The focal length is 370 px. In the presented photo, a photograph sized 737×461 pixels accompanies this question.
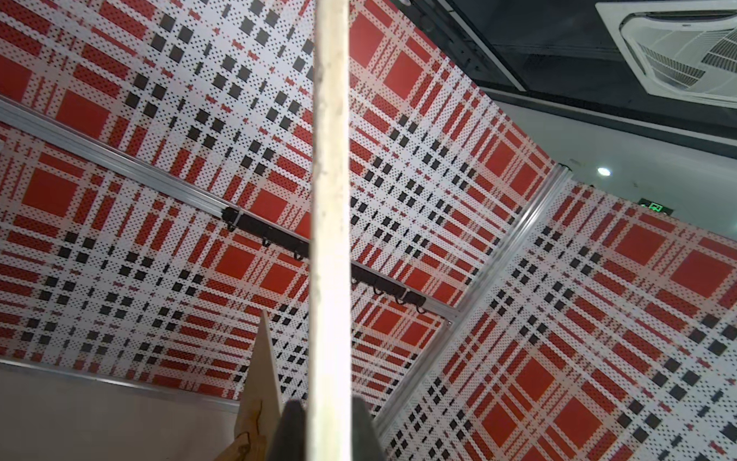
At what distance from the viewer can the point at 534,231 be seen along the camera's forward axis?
1.096 m

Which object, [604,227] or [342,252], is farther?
[604,227]

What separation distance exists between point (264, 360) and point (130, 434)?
1.086 ft

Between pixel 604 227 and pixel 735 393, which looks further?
pixel 604 227

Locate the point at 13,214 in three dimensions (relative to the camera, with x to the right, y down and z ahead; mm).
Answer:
(-620, -26, 564)

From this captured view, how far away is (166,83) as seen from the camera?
1.900 feet

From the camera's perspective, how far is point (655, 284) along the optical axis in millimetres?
857

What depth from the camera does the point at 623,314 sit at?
881 mm

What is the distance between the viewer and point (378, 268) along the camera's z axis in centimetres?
96.7

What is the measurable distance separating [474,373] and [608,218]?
0.501m

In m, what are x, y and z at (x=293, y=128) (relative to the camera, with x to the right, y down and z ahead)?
(-0.152, -0.192, 0.710)

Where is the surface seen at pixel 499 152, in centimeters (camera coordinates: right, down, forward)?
(32.2, -18.7, 97.1)

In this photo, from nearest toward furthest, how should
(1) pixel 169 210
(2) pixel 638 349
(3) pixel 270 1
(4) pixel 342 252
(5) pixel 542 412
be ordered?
(4) pixel 342 252
(3) pixel 270 1
(1) pixel 169 210
(2) pixel 638 349
(5) pixel 542 412

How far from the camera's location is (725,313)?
30.24 inches

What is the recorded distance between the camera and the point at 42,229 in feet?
1.957

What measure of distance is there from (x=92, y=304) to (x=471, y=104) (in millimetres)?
921

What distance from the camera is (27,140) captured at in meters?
0.527

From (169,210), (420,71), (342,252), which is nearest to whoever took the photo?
(342,252)

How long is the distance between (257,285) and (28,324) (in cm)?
45.9

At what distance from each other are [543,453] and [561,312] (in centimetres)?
29.8

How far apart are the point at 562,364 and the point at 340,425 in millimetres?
1003

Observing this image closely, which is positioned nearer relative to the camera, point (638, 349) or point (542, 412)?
point (638, 349)

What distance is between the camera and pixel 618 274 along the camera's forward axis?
0.912 metres
